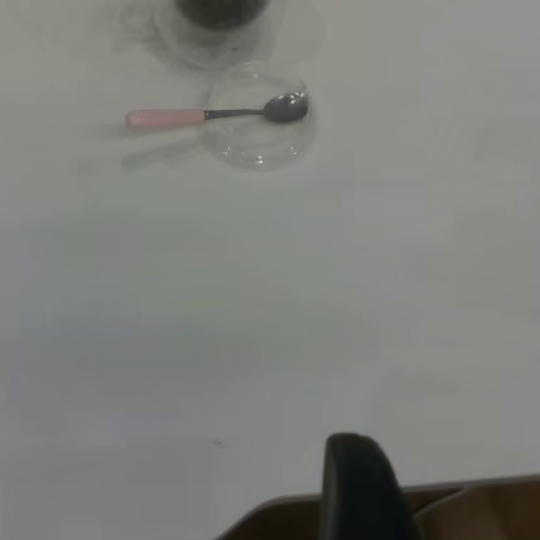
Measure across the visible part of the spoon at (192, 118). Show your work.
Actual size ≈ 13.5 cm
Endpoints: (127, 126), (307, 105)
Size in pixels = √((307 - 127)² + (126 - 105)²) = 181 px
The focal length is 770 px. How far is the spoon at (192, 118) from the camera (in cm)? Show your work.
Distance from the camera = focal length × actual size / size in pixels = 770 × 13.5 / 181 = 57.4 cm
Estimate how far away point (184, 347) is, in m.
0.500
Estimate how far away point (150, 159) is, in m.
0.560
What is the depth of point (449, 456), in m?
0.475
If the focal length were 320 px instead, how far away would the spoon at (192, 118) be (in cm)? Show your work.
Distance from the camera = focal length × actual size / size in pixels = 320 × 13.5 / 181 = 23.9 cm
